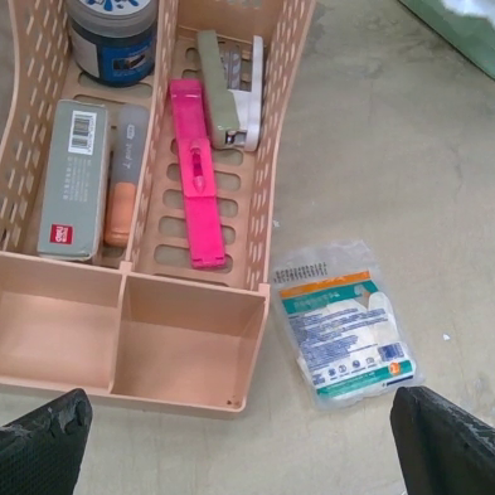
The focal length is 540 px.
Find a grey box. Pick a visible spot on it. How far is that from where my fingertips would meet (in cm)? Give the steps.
Where the fingertips would meet: at (251, 399), depth ≈ 14.8 cm
Grey box: at (77, 164), depth ≈ 34.4 cm
Ahead = object depth − fingertip depth = 34.4 − 14.8 = 19.6 cm
Right of the fingertips ≈ -12.2 cm
Down from the fingertips ≈ -11.6 cm
Distance = √(ahead² + right² + down²) = √(19.6² + (-12.2)² + (-11.6)²) = 25.8 cm
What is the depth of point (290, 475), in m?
0.375
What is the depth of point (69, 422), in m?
0.133
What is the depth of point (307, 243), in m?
0.435
